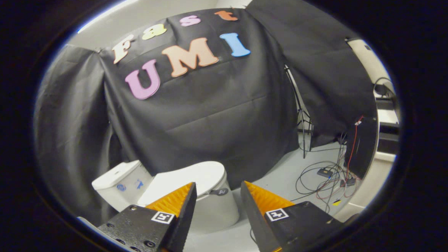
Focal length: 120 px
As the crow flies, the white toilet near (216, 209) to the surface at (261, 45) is 124.3 cm.
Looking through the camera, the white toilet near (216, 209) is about 30.7 cm away.
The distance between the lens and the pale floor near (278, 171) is 83.8 cm.
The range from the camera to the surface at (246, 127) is 83.0 cm.
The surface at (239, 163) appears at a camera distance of 86.0 cm.
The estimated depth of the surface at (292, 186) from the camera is 60.0 cm.
